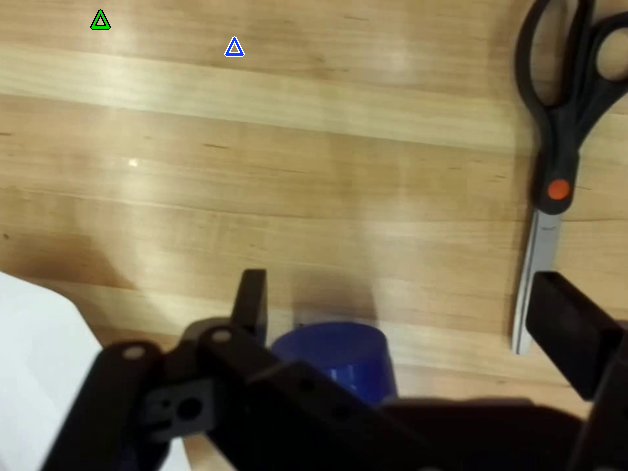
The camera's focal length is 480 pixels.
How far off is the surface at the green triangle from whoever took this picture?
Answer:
Approx. 9.7 inches.
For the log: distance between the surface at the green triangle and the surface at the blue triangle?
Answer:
Approx. 2.8 inches.
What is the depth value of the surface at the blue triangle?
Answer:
Approx. 9.7 inches.
